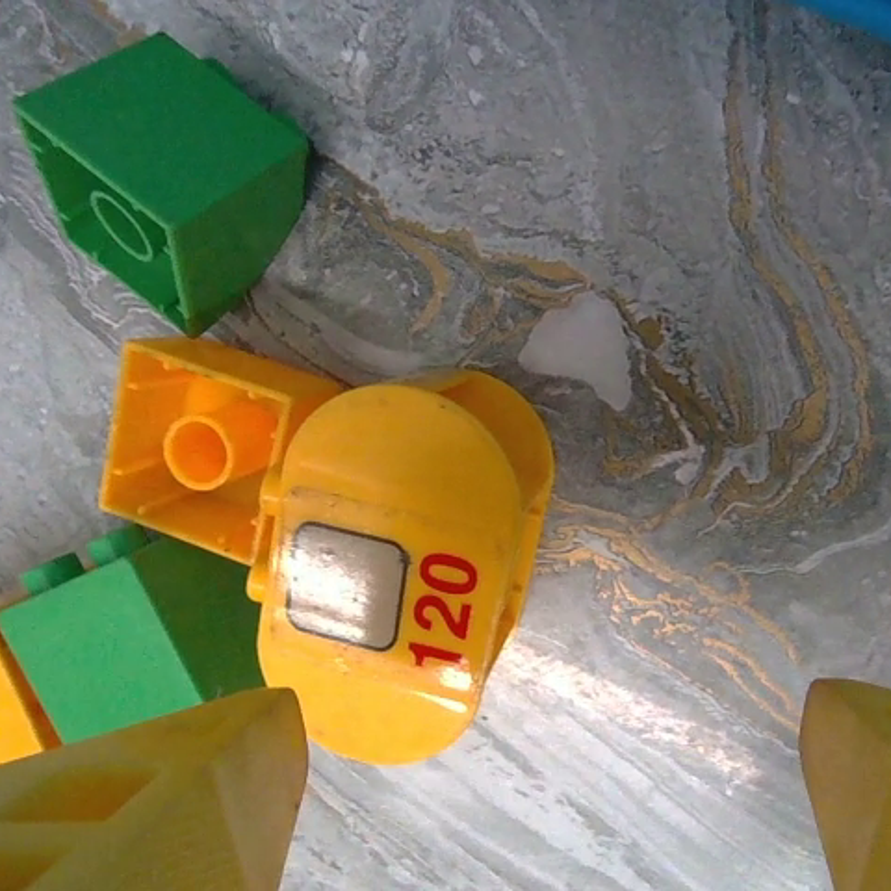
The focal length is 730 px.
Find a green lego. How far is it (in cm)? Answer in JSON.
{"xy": [175, 180], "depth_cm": 11.0}
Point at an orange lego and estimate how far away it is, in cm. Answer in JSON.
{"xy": [206, 413], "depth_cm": 12.3}
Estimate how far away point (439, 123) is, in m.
0.128
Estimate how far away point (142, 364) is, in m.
0.123
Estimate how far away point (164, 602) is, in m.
0.123
